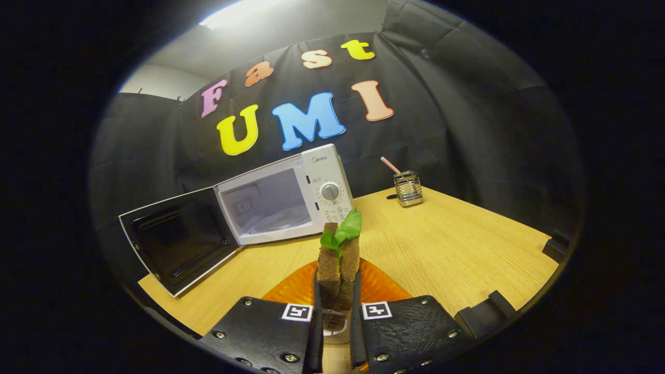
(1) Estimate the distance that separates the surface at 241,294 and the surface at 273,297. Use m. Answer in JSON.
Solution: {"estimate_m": 0.262}
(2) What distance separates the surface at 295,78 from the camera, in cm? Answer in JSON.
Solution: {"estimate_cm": 75.6}
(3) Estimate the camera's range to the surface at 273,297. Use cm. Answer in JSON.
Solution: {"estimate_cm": 7.9}
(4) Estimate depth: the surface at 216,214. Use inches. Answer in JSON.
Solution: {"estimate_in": 16.8}
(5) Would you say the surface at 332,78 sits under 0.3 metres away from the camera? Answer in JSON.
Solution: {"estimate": false}
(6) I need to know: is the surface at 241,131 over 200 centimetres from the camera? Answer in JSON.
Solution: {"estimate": false}
